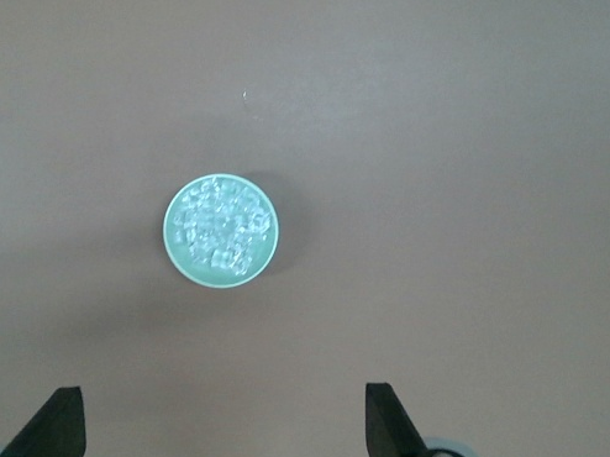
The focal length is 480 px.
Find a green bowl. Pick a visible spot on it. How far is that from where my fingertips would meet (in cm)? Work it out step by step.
Where the fingertips would meet: at (225, 393), depth ≈ 16.4 cm
Green bowl: at (211, 276), depth ≈ 57.9 cm
Forward = object depth - fingertip depth = 57.9 - 16.4 = 41.5 cm
Right of the fingertips ≈ -4.4 cm
Down from the fingertips ≈ 0.9 cm
Straight-line distance = √(forward² + right² + down²) = √(41.5² + (-4.4)² + 0.9²) = 41.7 cm
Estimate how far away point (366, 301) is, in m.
0.62
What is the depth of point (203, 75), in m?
0.59
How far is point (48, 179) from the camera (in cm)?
60.6
